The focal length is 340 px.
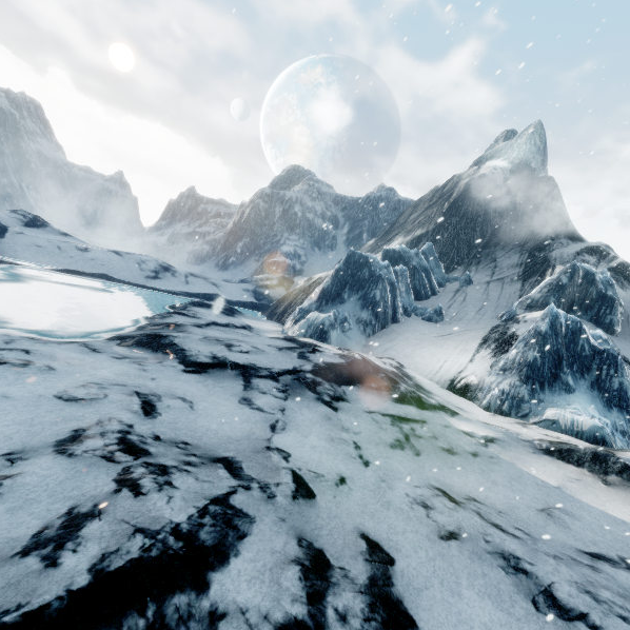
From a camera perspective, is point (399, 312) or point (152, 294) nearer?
point (399, 312)

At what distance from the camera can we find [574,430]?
12595mm

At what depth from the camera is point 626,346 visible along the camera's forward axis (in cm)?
2155

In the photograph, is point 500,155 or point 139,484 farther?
point 500,155

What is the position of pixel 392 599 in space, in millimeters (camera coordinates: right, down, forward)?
(901, 3306, 3859)

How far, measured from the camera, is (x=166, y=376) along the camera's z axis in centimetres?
912

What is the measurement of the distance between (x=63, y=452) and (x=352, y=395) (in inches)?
306

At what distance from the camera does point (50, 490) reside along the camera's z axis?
3.83 metres

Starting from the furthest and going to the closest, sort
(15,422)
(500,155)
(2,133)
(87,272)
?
(2,133)
(500,155)
(87,272)
(15,422)

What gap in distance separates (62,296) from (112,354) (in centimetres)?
1319

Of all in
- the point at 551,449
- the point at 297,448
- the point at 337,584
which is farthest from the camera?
the point at 551,449

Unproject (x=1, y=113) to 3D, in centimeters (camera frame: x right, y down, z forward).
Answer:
(-6211, -4000, 6803)

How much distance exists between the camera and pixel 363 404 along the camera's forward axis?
34.0 ft

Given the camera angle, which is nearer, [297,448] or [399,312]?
[297,448]

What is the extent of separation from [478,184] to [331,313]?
30.7m

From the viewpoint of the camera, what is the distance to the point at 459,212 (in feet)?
131

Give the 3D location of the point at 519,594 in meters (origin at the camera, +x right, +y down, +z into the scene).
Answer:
(2.77, 3.77, 4.47)

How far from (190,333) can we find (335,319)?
11340 millimetres

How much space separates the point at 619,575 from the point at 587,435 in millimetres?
8939

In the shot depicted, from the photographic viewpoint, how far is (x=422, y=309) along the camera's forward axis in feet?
93.0

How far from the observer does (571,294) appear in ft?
77.3

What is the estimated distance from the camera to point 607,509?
7637 mm

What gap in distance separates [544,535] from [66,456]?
25.8ft
